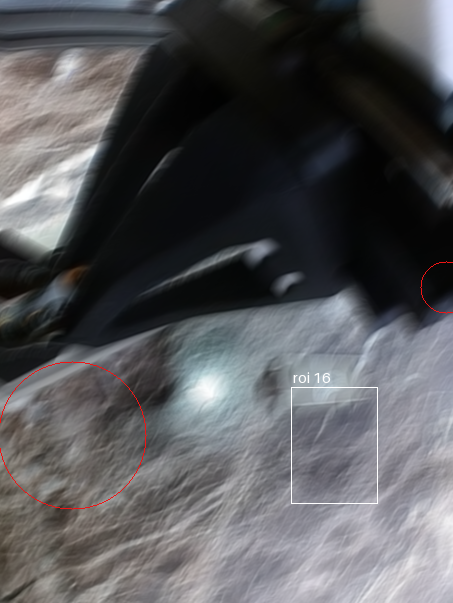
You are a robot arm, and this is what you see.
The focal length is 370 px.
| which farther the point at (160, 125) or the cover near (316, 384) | The cover near (316, 384). |
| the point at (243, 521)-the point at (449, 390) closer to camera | The point at (243, 521). |
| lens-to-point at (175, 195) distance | 6 cm. |
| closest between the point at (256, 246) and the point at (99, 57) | The point at (256, 246). |
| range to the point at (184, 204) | 6 cm. |
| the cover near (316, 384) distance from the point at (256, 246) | 12 cm. |
